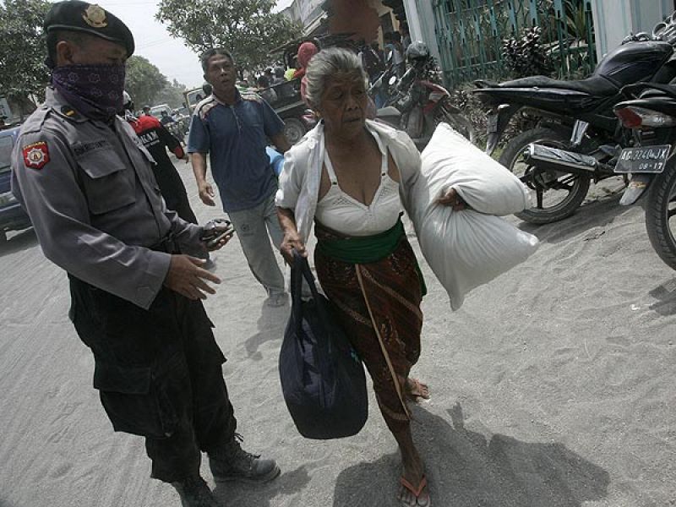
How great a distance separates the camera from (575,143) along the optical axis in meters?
4.04

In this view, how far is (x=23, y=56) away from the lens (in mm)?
21953

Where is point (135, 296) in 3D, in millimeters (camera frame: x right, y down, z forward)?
(-632, 133, 1629)

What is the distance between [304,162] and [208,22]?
85.2ft

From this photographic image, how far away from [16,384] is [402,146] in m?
3.59

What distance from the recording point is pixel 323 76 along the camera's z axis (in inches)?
72.2

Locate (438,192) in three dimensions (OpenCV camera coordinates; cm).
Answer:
(39, -24, 202)

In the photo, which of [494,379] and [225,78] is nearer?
[494,379]

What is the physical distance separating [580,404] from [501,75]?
685 cm

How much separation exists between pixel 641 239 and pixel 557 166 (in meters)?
0.78

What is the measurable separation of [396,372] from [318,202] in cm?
74

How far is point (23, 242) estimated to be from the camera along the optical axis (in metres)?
9.46

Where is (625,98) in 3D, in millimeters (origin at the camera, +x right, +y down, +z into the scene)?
(1987, -1071, 3605)

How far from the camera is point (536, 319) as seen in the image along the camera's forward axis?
308cm

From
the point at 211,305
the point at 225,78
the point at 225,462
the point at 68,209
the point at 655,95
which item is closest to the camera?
the point at 68,209

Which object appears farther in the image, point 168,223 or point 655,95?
point 655,95

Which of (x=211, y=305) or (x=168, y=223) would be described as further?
(x=211, y=305)

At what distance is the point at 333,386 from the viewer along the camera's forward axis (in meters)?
1.87

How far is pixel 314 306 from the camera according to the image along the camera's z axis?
76.7 inches

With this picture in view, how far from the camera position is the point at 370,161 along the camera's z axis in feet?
6.62

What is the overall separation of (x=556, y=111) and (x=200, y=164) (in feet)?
8.94

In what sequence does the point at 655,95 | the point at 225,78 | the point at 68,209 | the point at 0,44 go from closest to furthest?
the point at 68,209
the point at 655,95
the point at 225,78
the point at 0,44

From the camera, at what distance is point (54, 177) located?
1543mm
